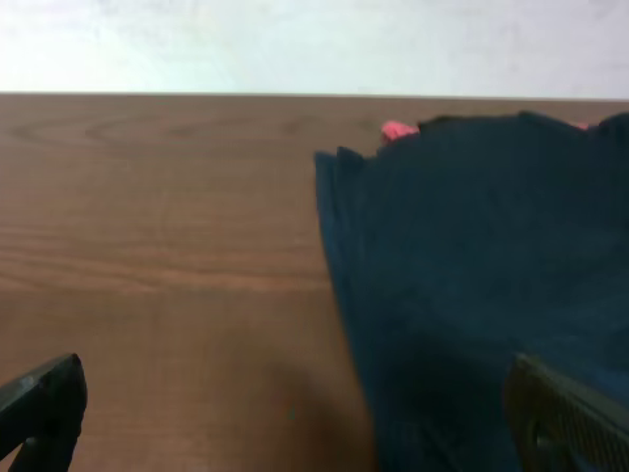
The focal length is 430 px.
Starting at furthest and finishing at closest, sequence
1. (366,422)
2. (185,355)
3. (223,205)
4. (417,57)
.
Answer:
(417,57)
(223,205)
(185,355)
(366,422)

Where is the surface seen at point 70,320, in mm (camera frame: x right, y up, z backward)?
(-179, -62, -301)

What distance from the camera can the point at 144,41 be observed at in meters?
0.524

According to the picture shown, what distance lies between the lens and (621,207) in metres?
0.370

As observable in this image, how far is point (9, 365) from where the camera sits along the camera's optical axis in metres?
0.273

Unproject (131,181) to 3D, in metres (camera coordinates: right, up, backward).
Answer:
(-0.188, 0.056, -0.426)

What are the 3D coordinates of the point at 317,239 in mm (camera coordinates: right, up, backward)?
(2, -3, -375)

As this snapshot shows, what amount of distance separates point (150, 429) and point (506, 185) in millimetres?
357

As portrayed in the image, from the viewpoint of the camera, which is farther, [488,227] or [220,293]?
[488,227]

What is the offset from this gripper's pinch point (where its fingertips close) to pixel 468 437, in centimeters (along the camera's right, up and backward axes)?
(9.0, -7.6, -14.2)

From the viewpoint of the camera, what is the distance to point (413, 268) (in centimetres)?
34.2

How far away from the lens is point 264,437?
25.0 centimetres

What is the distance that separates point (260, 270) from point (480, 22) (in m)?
0.425

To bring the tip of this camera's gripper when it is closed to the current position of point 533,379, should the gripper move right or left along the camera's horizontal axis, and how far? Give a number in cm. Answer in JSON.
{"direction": "right", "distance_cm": 5.0}

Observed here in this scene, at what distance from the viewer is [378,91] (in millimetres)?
581

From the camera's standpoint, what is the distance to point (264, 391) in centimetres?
27.1

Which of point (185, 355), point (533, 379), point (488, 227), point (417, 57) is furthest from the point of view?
point (417, 57)

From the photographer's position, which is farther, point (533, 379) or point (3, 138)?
point (3, 138)

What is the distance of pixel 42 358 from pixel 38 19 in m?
0.446

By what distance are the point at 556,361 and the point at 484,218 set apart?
0.141m

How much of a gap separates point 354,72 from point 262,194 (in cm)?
24.9

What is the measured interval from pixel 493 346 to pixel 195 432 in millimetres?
195

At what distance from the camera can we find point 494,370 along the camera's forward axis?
0.268 metres

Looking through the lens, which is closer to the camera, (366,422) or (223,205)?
(366,422)

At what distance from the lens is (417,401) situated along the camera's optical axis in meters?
0.259

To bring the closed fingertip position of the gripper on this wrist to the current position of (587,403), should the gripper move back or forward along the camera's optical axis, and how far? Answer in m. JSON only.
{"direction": "back", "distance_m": 0.019}

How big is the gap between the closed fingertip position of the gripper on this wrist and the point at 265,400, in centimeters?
18.7
